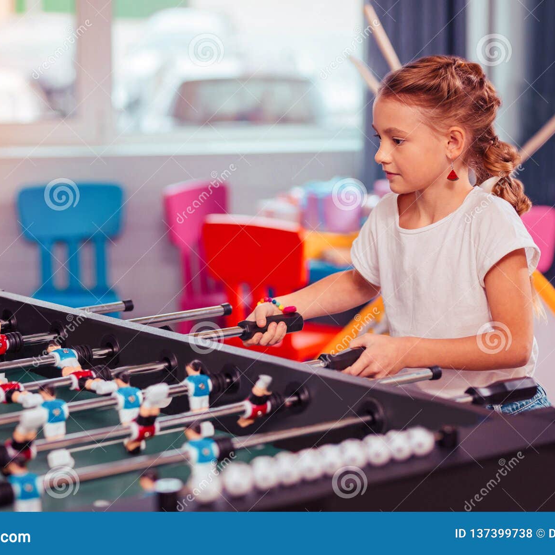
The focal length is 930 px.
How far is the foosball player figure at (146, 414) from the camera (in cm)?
118.0
